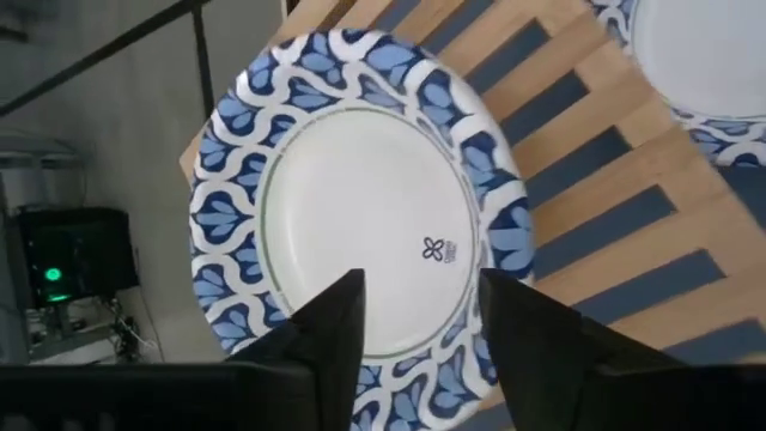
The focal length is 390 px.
To bring the fingertips to the white blue-rimmed bowl at column 727, row 132, the gripper must move 19.6 cm to the right, 2.6 cm up and 14.1 cm forward.
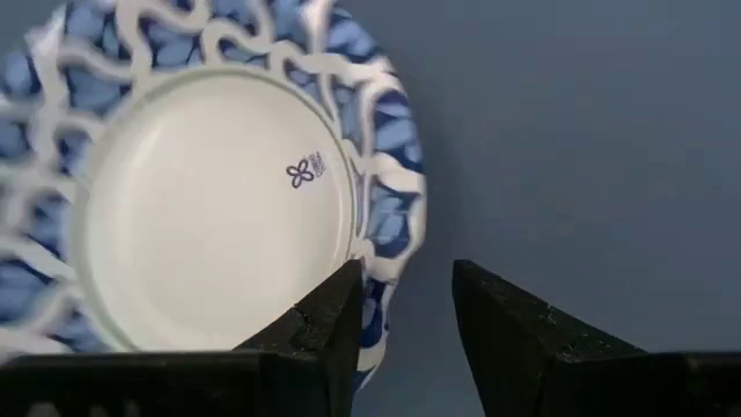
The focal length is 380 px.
To bring the fingertips to the white blue-rimmed bowl at column 212, row 173, the gripper must move 7.9 cm to the left, 1.7 cm up and 5.8 cm forward.
